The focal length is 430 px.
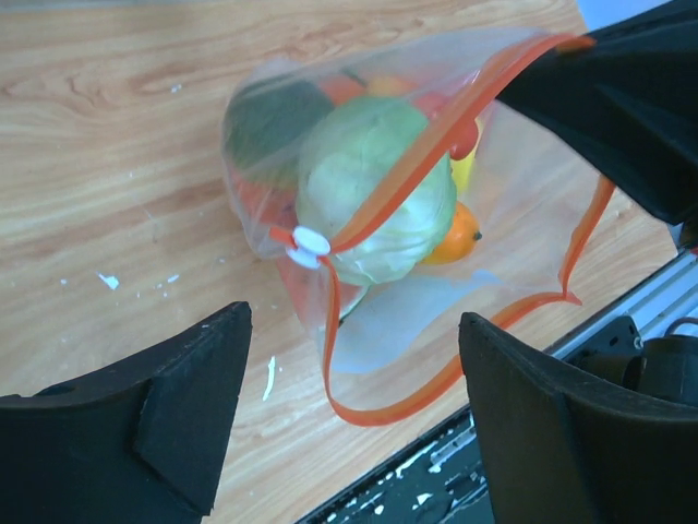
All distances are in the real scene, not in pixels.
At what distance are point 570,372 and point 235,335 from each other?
93 mm

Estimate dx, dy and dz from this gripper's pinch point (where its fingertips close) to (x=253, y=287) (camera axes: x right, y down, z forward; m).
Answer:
(-0.081, -0.001, 0.192)

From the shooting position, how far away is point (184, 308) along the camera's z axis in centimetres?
31.9

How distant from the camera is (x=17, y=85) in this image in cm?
29.5

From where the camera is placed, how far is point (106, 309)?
0.981ft

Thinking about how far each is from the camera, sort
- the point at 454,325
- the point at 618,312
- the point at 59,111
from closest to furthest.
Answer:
the point at 59,111
the point at 454,325
the point at 618,312

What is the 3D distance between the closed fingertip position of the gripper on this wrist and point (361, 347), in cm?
22.5

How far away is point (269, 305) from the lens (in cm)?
34.4

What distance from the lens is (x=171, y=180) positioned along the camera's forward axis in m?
0.327

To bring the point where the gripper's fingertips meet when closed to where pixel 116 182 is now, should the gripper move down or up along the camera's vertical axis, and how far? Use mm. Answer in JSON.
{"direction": "up", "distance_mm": 80}

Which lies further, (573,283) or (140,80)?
(573,283)

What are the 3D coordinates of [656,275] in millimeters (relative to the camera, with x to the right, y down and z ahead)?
(388, 13, 544)

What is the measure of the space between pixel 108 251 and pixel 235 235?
90mm

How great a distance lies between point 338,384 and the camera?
35.8 centimetres

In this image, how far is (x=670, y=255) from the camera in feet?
1.826

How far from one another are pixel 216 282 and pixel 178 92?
155 millimetres

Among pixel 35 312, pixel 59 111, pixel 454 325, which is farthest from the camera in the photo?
pixel 454 325

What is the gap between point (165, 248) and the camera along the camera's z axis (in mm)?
319

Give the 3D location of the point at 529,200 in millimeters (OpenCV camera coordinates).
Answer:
(192, -73, 470)

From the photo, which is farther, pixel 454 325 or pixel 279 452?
pixel 454 325

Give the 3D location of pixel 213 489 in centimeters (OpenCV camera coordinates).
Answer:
(-3.9, 6.1, 11.5)

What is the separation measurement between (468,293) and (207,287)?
0.244m

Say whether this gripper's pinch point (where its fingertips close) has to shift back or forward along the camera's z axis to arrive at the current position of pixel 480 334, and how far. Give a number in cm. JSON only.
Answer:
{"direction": "back", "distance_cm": 2.6}

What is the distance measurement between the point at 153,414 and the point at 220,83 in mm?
334

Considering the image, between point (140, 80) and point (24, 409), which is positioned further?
point (140, 80)

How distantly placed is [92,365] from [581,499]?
12.36 inches

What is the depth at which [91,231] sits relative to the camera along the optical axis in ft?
0.989
